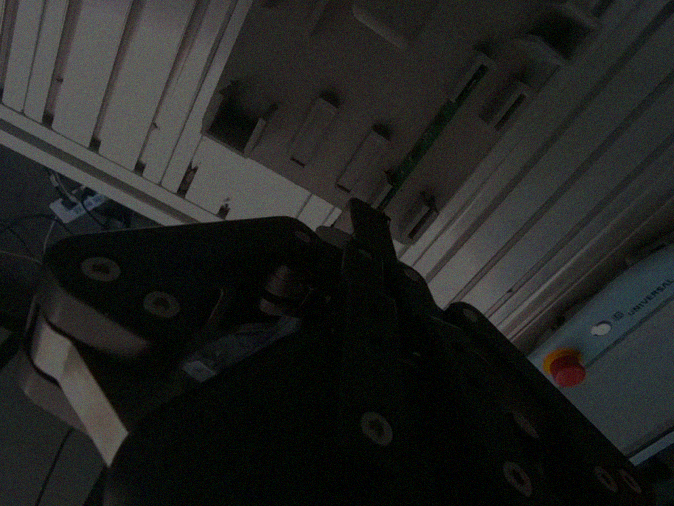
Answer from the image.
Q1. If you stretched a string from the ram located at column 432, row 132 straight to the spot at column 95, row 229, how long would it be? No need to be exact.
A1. ~1315 mm

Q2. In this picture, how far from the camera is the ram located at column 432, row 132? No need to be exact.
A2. ~314 mm

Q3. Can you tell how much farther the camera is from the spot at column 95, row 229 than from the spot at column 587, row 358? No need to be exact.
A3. ~925 mm

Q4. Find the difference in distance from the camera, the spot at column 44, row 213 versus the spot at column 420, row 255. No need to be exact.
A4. ~936 mm

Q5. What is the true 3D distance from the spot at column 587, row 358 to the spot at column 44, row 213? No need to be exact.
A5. ~1521 mm

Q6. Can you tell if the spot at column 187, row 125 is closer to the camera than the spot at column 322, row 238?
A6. no

